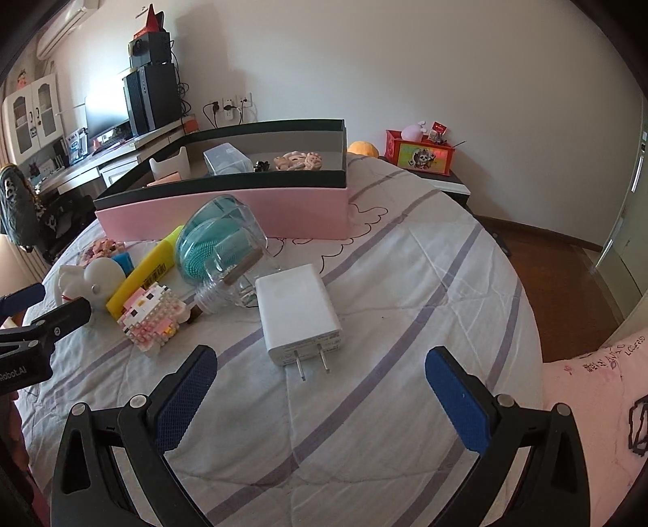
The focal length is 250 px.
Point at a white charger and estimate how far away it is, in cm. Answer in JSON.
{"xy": [300, 312], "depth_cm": 12.9}
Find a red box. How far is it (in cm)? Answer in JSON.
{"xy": [421, 156], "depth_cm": 105.6}
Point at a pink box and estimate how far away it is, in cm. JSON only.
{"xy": [284, 211], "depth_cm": 18.8}
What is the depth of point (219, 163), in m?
0.19
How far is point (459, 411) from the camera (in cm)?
7.1
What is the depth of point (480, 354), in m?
0.12
